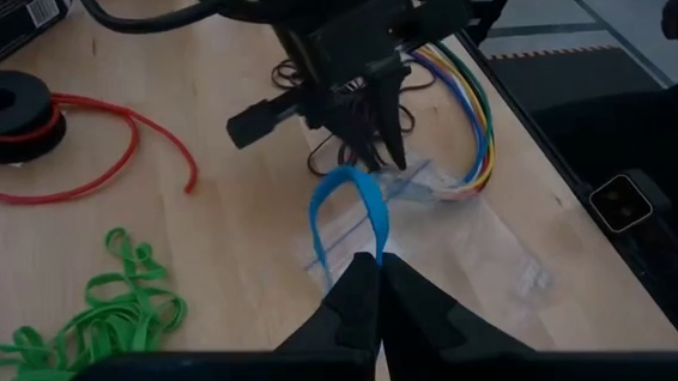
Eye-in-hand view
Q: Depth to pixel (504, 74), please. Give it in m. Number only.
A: 1.693
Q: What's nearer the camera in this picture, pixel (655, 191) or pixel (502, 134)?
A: pixel (655, 191)
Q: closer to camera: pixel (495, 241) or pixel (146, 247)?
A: pixel (146, 247)
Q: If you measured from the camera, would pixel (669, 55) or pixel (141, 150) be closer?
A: pixel (141, 150)
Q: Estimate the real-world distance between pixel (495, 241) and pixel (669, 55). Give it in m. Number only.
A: 2.456
